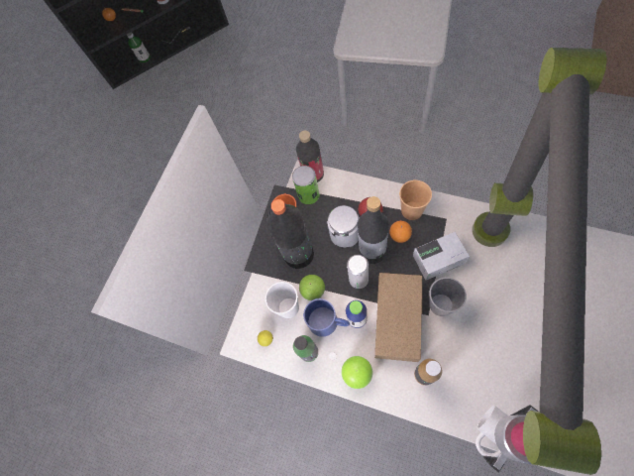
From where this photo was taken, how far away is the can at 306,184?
1.184 metres
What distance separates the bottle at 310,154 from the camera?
1.186 metres
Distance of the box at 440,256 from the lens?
1.125 metres
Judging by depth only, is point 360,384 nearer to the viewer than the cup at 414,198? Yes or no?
yes
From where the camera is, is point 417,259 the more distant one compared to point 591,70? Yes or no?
yes
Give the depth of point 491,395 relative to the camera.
1.039 metres
